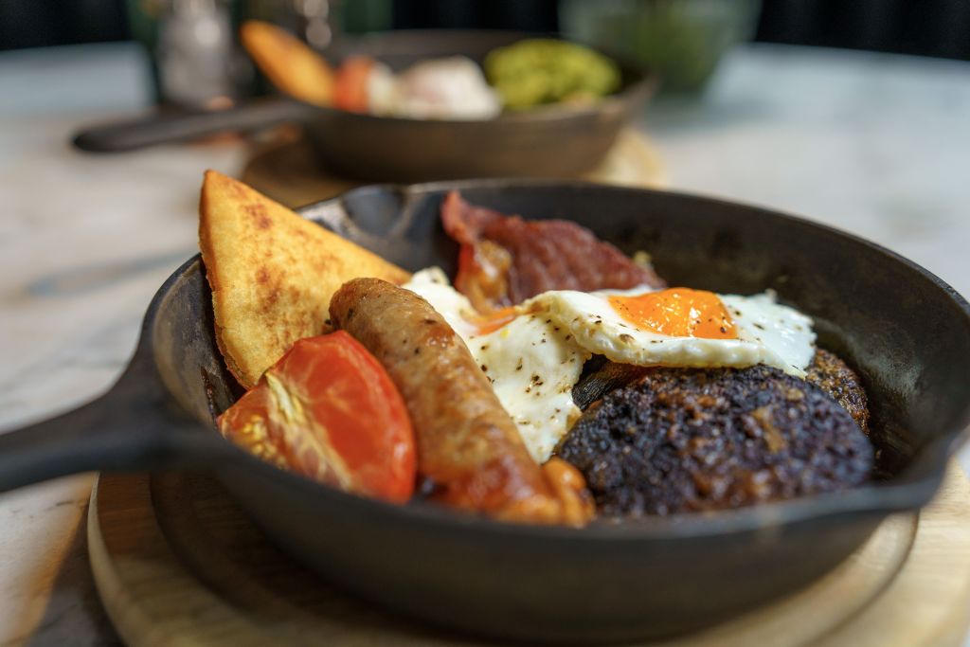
the black pudding slice located at x=713, y=441 size along longest axis (millimeters) = 72
nearer the camera, the sausage link or the cast iron skillet located at x=416, y=138 = sausage link
bigger one among the cast iron skillet located at x=416, y=138 and the round wooden trivet located at x=316, y=181 = cast iron skillet
